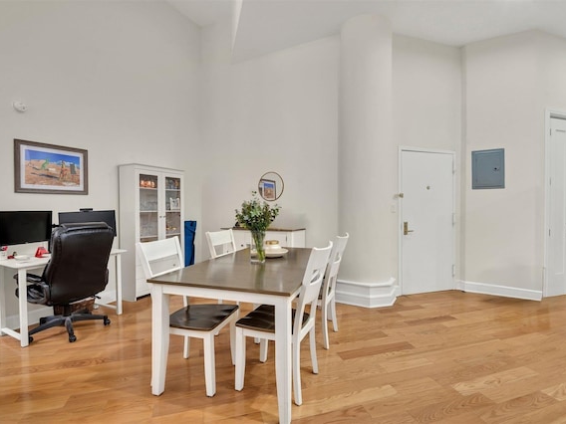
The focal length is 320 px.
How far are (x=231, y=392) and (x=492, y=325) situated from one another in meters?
2.64

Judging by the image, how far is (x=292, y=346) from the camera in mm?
1943

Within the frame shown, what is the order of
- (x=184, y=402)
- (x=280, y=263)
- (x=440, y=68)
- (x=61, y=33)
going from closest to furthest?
(x=184, y=402) → (x=280, y=263) → (x=61, y=33) → (x=440, y=68)

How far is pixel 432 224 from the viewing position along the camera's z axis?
433 centimetres

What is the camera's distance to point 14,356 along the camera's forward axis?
8.55 feet

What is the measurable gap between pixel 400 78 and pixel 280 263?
3203mm

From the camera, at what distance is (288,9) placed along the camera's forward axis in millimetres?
3542

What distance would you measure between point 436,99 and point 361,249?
240 cm

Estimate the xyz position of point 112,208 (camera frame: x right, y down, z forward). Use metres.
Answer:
(-2.18, -0.05, 4.13)

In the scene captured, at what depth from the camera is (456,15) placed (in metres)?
3.71

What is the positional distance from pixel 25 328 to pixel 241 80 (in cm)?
410

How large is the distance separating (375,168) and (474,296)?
2.21 meters

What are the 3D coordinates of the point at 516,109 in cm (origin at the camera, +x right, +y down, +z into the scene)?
(307, -134, 408)

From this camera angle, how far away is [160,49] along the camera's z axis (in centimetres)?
477

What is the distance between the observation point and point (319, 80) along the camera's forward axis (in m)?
4.35

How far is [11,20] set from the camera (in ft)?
10.3

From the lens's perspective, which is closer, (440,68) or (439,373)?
(439,373)

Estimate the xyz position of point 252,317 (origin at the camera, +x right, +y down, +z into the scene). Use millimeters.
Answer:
(-196, 685, 2079)

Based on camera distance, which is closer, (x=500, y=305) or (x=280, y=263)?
(x=280, y=263)

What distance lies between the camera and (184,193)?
518 centimetres

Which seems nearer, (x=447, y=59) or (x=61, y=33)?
(x=61, y=33)

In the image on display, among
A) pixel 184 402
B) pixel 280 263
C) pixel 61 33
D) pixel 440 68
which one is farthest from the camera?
pixel 440 68

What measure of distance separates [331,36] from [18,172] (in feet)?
12.9
